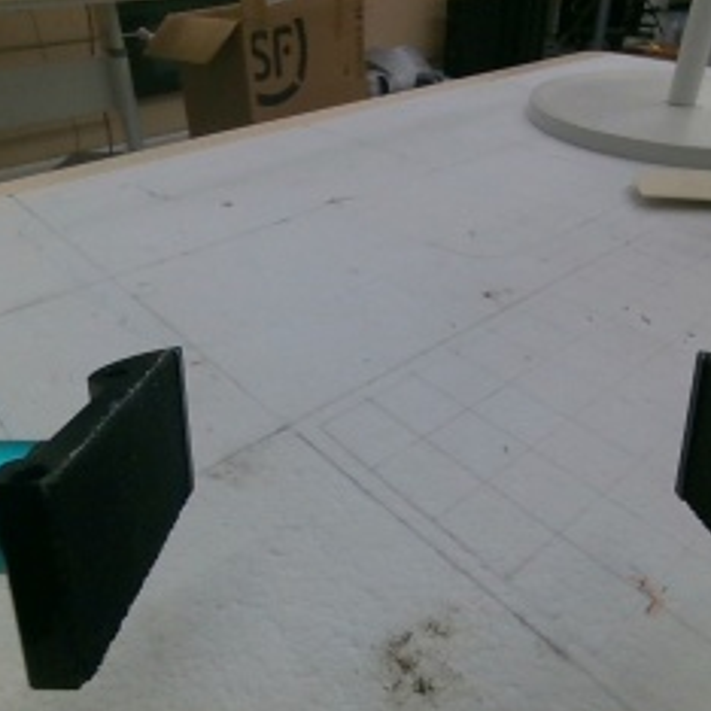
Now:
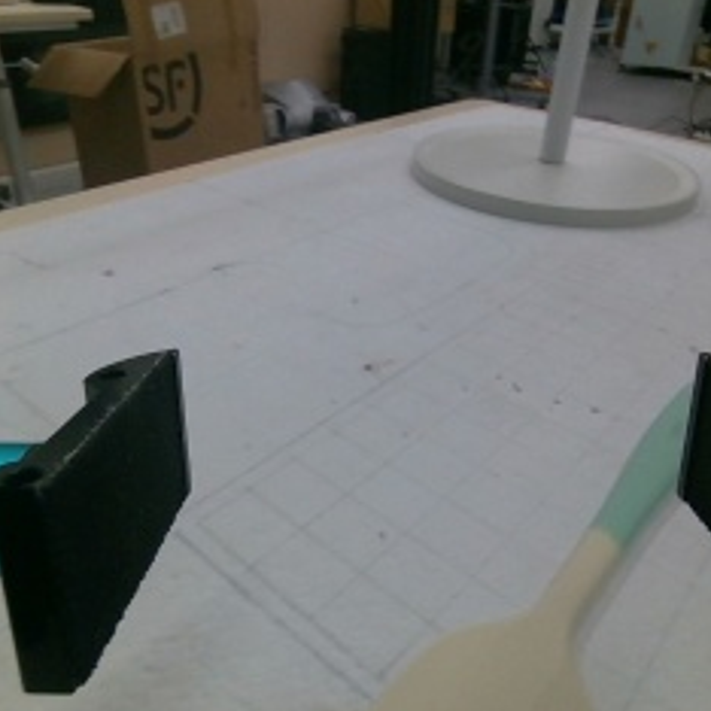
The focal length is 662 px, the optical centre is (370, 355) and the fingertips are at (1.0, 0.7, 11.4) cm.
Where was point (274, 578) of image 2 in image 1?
[396, 481]
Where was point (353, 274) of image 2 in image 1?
[470, 210]
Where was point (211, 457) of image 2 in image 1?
[330, 369]
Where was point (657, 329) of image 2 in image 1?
out of view
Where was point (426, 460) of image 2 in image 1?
[550, 382]
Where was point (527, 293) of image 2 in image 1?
[655, 230]
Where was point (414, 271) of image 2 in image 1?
[533, 208]
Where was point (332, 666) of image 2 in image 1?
[457, 565]
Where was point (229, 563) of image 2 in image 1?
[351, 464]
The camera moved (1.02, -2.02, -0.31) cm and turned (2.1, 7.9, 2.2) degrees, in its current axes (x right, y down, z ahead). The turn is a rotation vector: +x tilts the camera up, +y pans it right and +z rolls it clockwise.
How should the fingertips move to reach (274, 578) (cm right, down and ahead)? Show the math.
Same point in image 1: (396, 481)
Lens distortion: small
Corrected for the turn = (396, 481) rotated by (-2.1, -7.9, -2.2) degrees = (310, 508)
Disparity in y = 508 - 578 = -70 px
Pixels from centre = 508 - 355 = 153 px
Depth = (focal length * move down - pixels from centre * move ahead) / disparity = (662 * (-2.02) - 153 * (-0.31)) / (-70) = (-1337.24 - (-47.43)) / (-70) = -1289.81 / (-70) = 18.4 cm
Right of the camera = (x - centre x) * depth / focal length = (274 - 370) * 18.4 / 662 = -2.7 cm
Down from the camera = (y - centre y) * depth / focal length = (578 - 355) * 18.4 / 662 = 6.2 cm
From the fingertips = (right, down, depth) - fingertips = (-2.7, 6.2, 18.4) - (1.0, 0.7, 11.4) = (-3.7, 5.5, 7.0) cm
If I closed now, would that point be between the fingertips? no
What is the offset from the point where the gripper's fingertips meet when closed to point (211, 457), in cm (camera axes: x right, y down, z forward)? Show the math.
Same point in image 1: (330, 369)
Lens distortion: small
Corrected for the turn = (330, 369) rotated by (-2.1, -7.9, -2.2) degrees = (238, 397)
Disparity in y = 397 - 457 = -60 px
Pixels from centre = 397 - 355 = 42 px
Depth = (focal length * move down - pixels from centre * move ahead) / disparity = (662 * (-2.02) - 42 * (-0.31)) / (-60) = (-1337.24 - (-13.02)) / (-60) = -1324.22 / (-60) = 22.1 cm
Right of the camera = (x - centre x) * depth / focal length = (211 - 370) * 22.1 / 662 = -5.3 cm
Down from the camera = (y - centre y) * depth / focal length = (457 - 355) * 22.1 / 662 = 3.4 cm
From the fingertips = (right, down, depth) - fingertips = (-5.3, 3.4, 22.1) - (1.0, 0.7, 11.4) = (-6.3, 2.7, 10.7) cm
If I closed now, would that point be between the fingertips? no
